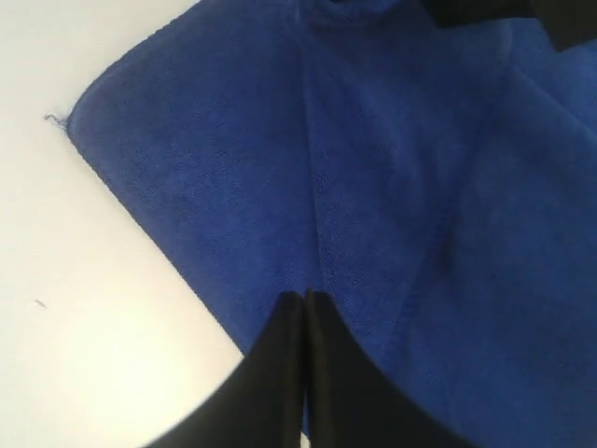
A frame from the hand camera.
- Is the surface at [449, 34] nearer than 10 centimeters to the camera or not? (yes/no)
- No.
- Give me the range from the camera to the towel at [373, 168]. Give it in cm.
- 23.8 centimeters.
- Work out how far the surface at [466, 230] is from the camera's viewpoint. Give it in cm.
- 23.8 centimeters.
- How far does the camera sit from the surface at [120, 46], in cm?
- 25.3 centimeters.
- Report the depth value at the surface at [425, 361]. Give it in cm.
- 23.1 centimeters.
